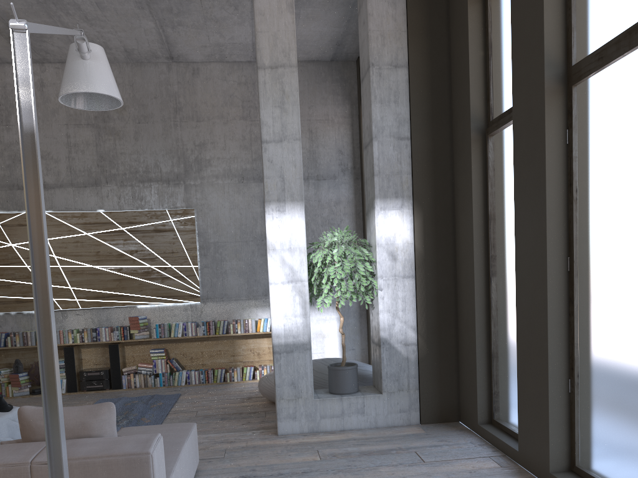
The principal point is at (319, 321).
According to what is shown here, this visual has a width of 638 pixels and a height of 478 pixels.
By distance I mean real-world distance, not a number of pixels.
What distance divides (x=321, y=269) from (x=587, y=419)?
3037mm

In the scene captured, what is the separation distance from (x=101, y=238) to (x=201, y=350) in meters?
2.37

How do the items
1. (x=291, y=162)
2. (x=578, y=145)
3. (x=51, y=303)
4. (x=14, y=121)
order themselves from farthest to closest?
1. (x=14, y=121)
2. (x=291, y=162)
3. (x=578, y=145)
4. (x=51, y=303)

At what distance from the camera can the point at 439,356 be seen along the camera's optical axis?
5916 mm

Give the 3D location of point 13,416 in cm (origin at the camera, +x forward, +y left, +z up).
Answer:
(547, 306, -96)

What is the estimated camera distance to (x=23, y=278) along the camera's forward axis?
27.5 feet

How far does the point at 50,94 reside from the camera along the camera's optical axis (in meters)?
8.45

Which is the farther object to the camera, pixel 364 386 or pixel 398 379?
pixel 364 386

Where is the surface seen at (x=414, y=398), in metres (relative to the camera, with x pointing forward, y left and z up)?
(5.93, -1.03, -0.83)

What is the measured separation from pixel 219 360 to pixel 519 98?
6233 mm

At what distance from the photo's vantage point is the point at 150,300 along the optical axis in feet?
28.9

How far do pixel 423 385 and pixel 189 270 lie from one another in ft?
15.2

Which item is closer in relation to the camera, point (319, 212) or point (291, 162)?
point (291, 162)

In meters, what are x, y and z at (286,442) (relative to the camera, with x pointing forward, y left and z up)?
(5.54, 0.33, -1.23)

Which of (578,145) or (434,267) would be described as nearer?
(578,145)

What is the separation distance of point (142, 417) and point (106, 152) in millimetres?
4430

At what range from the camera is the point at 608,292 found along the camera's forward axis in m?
3.63

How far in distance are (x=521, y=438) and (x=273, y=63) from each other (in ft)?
14.0

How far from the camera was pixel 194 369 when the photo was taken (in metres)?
9.01

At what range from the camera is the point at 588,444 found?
3.96m

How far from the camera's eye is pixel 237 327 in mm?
8840

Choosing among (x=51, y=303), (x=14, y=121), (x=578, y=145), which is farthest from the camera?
(x=14, y=121)

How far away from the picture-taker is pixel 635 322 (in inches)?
133
